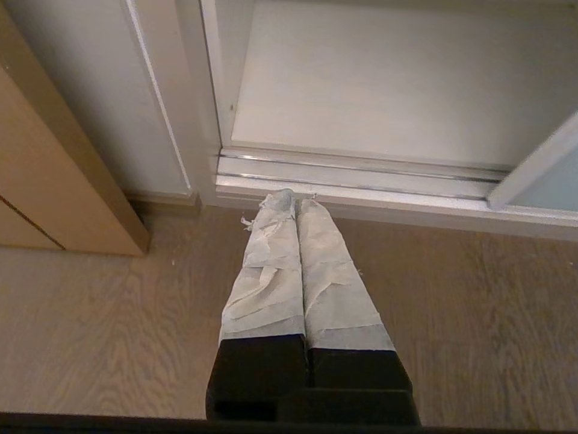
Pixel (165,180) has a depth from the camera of 0.705 metres.
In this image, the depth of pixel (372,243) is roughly 0.805 metres.
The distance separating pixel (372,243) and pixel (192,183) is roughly 0.378 metres.
